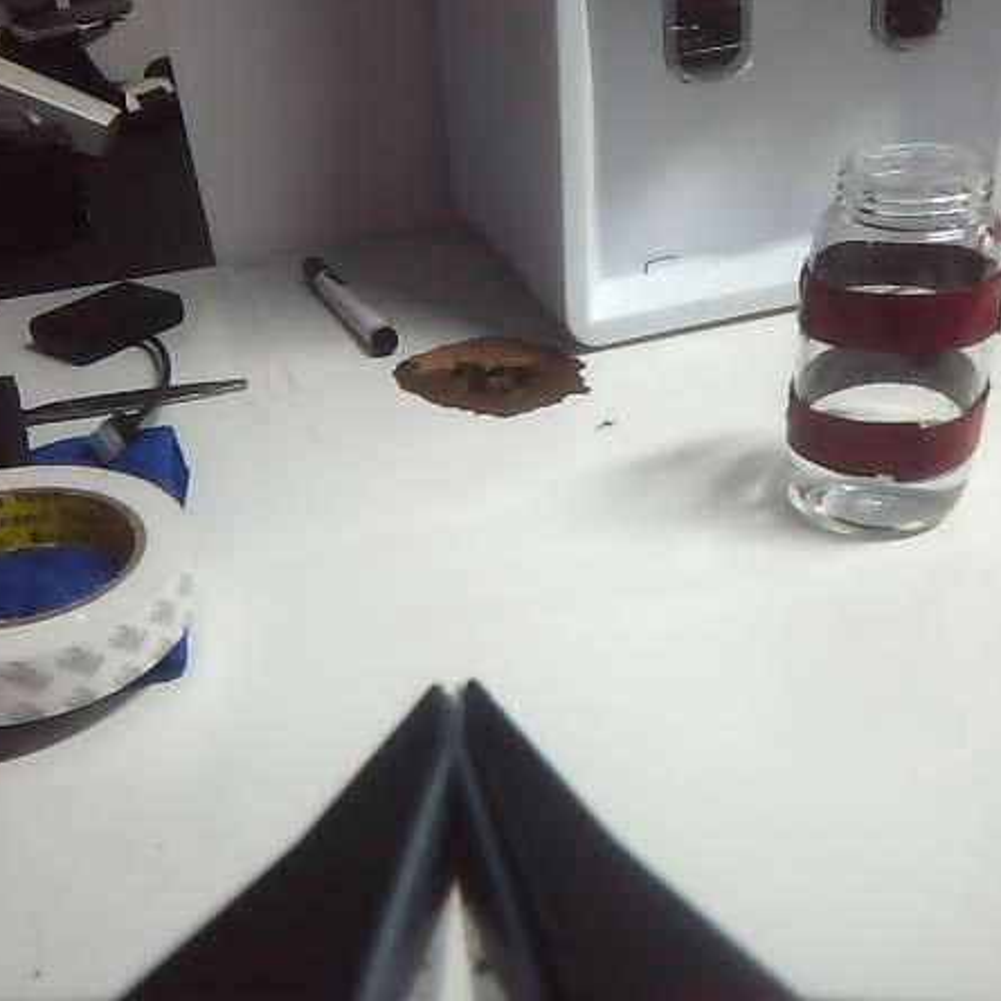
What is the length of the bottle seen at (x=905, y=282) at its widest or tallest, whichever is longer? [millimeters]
Probably 136 millimeters.
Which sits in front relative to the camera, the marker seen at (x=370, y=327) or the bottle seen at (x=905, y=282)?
The closer one is the bottle.
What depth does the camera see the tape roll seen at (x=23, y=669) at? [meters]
The tape roll seen at (x=23, y=669) sits about 0.302 meters away.
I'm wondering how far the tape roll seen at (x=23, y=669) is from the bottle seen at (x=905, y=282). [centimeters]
Best guess: 29.6 centimeters.
